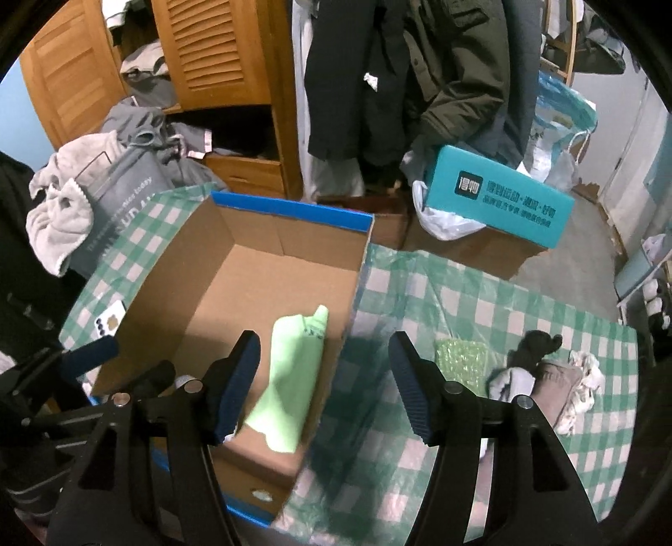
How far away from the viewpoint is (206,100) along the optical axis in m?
0.622

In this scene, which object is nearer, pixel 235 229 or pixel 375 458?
pixel 375 458

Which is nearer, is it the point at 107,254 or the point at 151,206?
the point at 107,254

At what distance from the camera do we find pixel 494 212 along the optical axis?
442mm

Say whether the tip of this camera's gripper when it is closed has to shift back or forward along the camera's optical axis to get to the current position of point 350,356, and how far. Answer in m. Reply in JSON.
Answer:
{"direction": "forward", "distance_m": 0.167}

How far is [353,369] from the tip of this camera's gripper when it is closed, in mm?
176

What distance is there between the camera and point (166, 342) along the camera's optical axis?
0.289 meters

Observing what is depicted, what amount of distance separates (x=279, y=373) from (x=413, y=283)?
0.671 feet

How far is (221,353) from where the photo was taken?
1.007 ft

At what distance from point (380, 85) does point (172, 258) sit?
499 millimetres

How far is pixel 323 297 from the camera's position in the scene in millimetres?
343

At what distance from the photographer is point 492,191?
419mm

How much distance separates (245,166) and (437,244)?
2.205 ft

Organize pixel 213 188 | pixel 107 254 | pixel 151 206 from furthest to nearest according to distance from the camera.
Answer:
pixel 213 188, pixel 151 206, pixel 107 254

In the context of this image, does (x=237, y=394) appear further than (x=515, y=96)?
No

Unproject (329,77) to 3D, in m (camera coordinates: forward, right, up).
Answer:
(0.421, 0.009, 0.397)

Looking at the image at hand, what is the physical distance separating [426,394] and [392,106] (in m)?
0.540

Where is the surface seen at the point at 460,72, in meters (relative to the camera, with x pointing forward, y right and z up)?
(0.322, 0.248, 0.368)

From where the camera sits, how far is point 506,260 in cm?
54.8

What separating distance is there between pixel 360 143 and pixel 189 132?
693mm

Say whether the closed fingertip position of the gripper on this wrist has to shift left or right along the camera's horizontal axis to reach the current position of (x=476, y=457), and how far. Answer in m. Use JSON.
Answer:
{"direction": "right", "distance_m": 0.037}

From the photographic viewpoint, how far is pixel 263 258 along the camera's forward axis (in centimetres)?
38.6

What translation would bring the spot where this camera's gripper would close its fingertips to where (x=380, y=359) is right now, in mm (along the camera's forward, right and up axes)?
(154, 62, -65)

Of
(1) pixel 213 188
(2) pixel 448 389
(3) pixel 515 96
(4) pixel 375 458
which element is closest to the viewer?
(2) pixel 448 389

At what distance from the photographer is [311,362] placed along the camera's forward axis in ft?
0.942

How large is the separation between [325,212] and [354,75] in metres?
0.356

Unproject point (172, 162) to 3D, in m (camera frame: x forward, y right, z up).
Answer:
(0.773, -0.562, 0.403)
